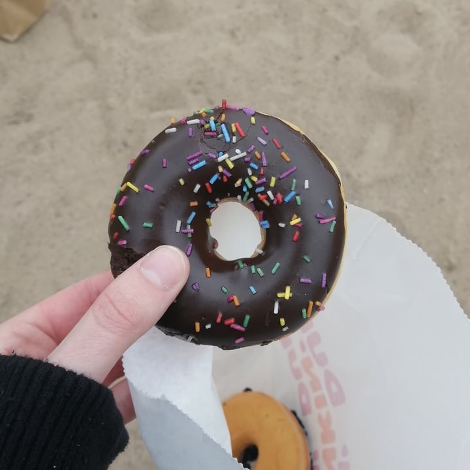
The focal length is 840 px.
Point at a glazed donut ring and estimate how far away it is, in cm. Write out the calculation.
Position in the image: (257, 185)
Opposite edges: (175, 123), (296, 328)
Apparent span = sqrt((296 - 175)**2 + (328 - 123)**2) = 238 px
Physical span ~ 8.8 cm
Distance = focal length * physical span / apparent span = 840 * 8.8 / 238 = 31.1 cm
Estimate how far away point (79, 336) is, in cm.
29.5
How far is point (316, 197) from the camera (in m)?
0.31
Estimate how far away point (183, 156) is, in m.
0.31
